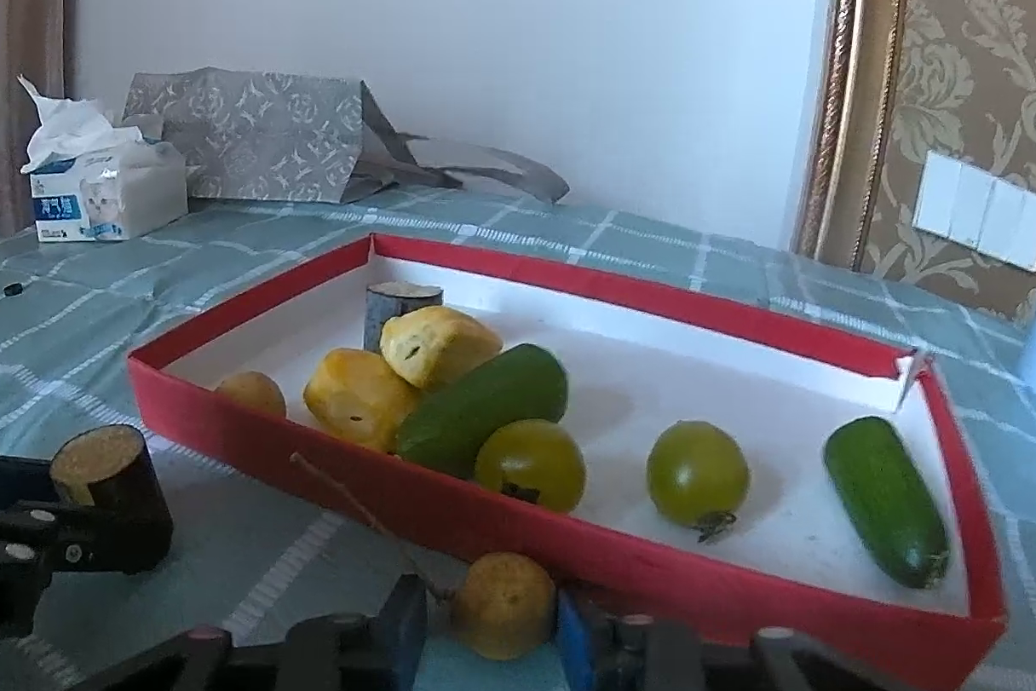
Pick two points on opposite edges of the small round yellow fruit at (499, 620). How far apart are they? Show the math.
True span ≈ 2.5 cm
Edges: (480, 655), (533, 559)
Span in the image = √((533 − 480)² + (655 − 559)²) = 110 px
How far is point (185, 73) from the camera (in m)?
0.512
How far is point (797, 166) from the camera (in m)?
0.616
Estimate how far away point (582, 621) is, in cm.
10.5
